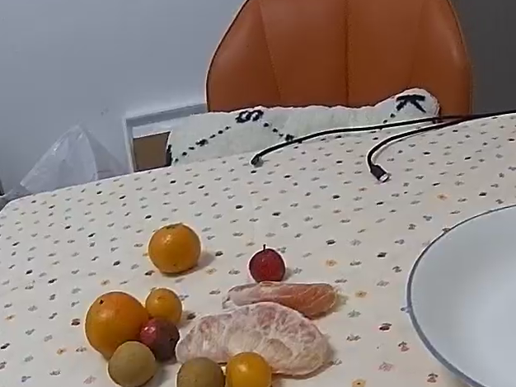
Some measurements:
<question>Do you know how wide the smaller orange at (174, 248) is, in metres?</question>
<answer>0.041 metres or so.</answer>
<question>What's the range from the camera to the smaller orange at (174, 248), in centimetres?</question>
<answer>The depth is 45.7 centimetres.</answer>
